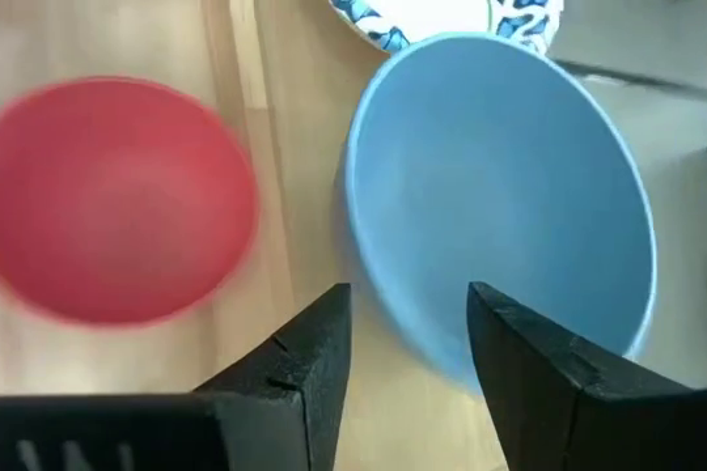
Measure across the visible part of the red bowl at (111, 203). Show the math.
True span: about 14.2 cm
Edge pixels: (109, 77), (109, 323)
Apparent span = 323 - 77 = 246 px
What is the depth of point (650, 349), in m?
1.732
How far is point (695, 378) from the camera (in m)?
1.805
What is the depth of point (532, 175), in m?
0.208
